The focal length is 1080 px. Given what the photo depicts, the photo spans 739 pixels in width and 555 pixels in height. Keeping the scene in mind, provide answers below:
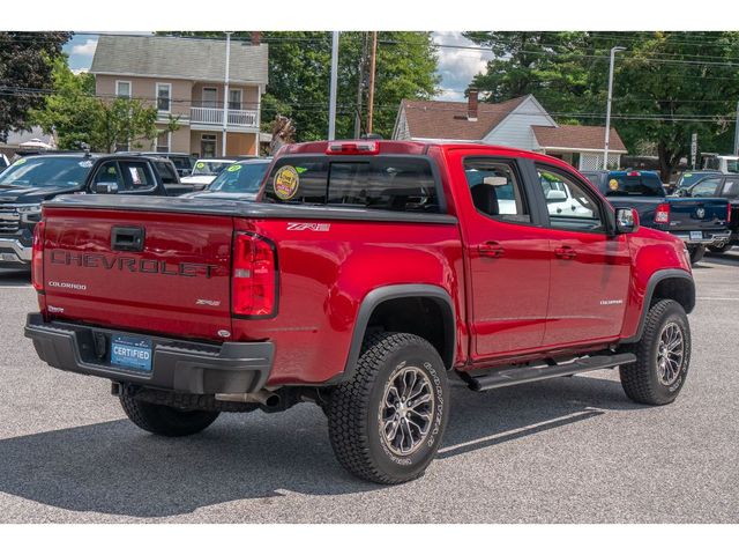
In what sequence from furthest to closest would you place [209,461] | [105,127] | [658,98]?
[658,98]
[105,127]
[209,461]

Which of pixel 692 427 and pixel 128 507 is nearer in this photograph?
pixel 128 507

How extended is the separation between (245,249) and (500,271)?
2.07 metres

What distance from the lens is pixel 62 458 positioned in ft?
21.2

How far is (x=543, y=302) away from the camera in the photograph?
718cm

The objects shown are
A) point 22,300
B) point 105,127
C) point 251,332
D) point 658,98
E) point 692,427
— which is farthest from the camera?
point 658,98

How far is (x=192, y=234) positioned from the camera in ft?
17.8

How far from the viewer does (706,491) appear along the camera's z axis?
5992 mm

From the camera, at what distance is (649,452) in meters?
6.90

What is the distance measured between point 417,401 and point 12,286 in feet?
36.4

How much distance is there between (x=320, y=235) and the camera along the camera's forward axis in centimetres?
557

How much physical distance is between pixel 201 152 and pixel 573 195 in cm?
6358

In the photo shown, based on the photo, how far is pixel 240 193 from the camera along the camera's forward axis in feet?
57.3

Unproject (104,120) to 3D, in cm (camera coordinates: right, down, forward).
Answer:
(-1234, -729, 5022)

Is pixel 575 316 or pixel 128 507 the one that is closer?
pixel 128 507

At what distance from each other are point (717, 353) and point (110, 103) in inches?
2312

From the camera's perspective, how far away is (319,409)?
815 cm

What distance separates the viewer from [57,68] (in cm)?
6581

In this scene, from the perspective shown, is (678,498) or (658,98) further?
(658,98)

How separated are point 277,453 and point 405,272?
1540mm

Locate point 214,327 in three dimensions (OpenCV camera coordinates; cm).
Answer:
(-78, 25, 540)

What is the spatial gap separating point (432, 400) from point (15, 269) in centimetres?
1389

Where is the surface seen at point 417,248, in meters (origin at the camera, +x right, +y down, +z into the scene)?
(0.27, -0.17, 6.13)
